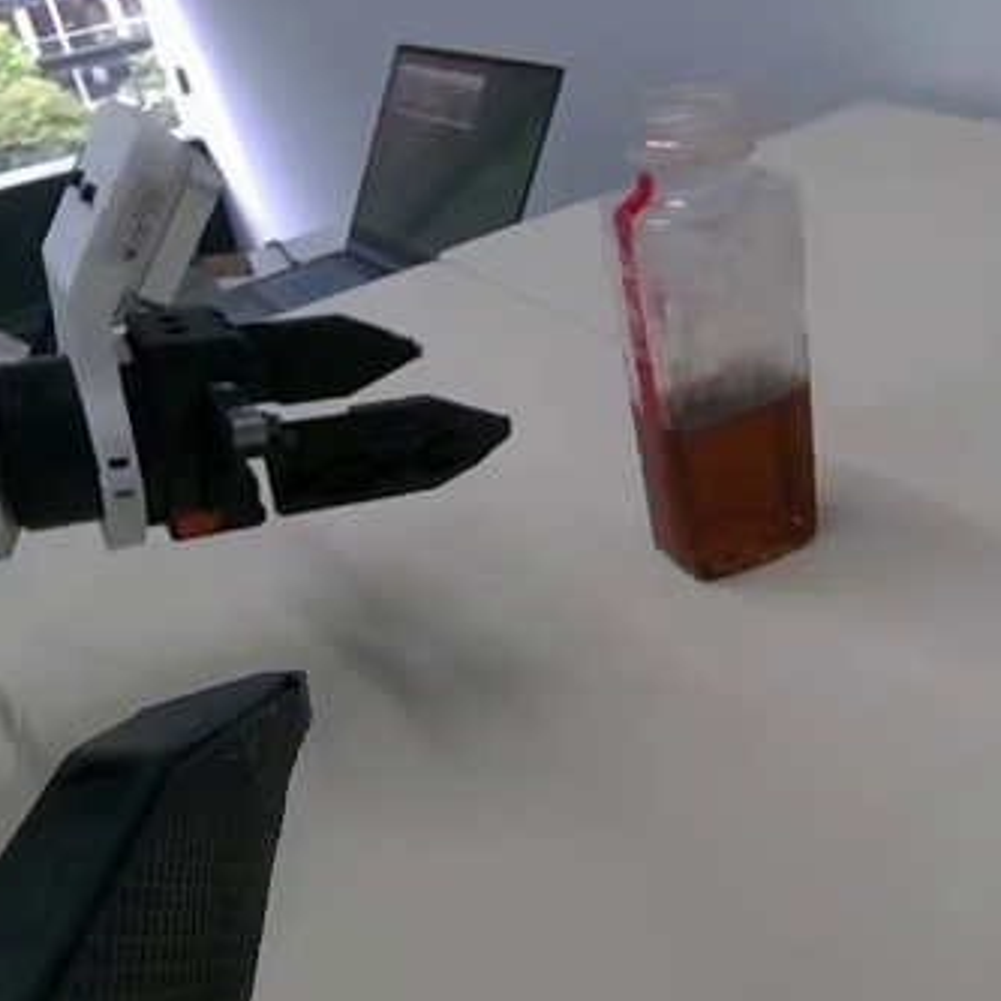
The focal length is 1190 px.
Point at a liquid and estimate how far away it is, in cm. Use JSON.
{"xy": [728, 479], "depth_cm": 39.2}
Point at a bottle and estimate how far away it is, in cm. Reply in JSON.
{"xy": [707, 235], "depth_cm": 34.7}
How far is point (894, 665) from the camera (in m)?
0.378
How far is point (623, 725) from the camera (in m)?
0.374
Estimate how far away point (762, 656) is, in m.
0.393
